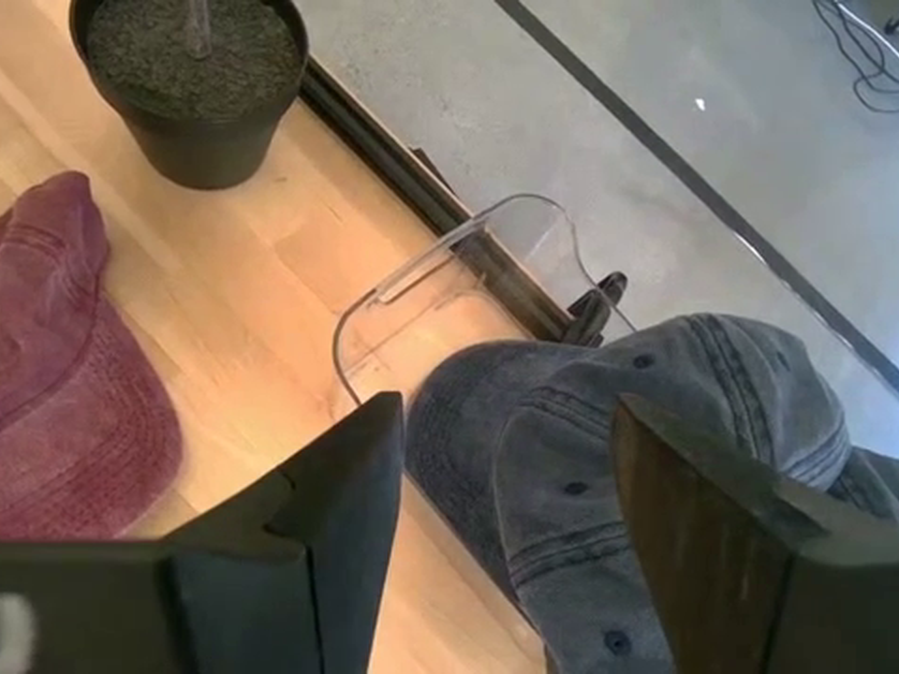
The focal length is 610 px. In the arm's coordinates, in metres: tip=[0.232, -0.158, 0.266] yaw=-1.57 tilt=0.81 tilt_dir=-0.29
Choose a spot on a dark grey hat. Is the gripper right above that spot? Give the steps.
Dark grey hat: pixel (778, 427)
Spot straight below the gripper: (334, 553)
Gap right in the image ≈ 0.146 m
Gap up in the image ≈ 0.035 m
Image right, in the arm's axes = (cos(yaw), sin(yaw)) = (cos(-1.57), sin(-1.57)) = (0.001, -1.000)
Image up, in the arm's axes = (-sin(yaw), cos(yaw)) = (1.000, 0.001)
Move = gap right × image right + gap up × image up = 0.146 × (0.001, -1.000) + 0.035 × (1.000, 0.001) = (0.035, -0.146) m
New position = tip + move = (0.232, -0.158) + (0.035, -0.146) = (0.267, -0.304) m
Distance to move = √(0.035² + (-0.146)²) = 0.150 m
Lined up (within 0.02 m)? 0.150 ≥ 0.02, so no
